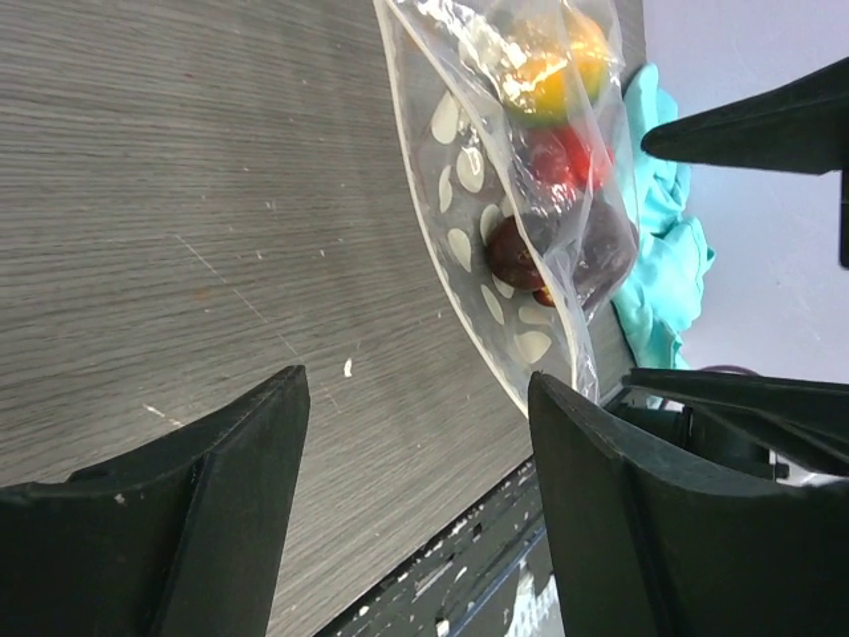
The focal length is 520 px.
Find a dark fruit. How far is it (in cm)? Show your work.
Location: (508, 258)
Edges: (495, 229), (523, 289)
Size in the image = sqrt((523 - 495)^2 + (289 - 229)^2) = 66 px
Real size ≈ 4.7 cm
Distance from the camera = focal length * real size / size in the image = 520 * 4.7 / 66 = 37.0 cm
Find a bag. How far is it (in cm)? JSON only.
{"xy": [482, 189], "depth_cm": 35.4}
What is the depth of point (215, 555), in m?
0.083
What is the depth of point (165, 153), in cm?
18.7
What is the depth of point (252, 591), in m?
0.101
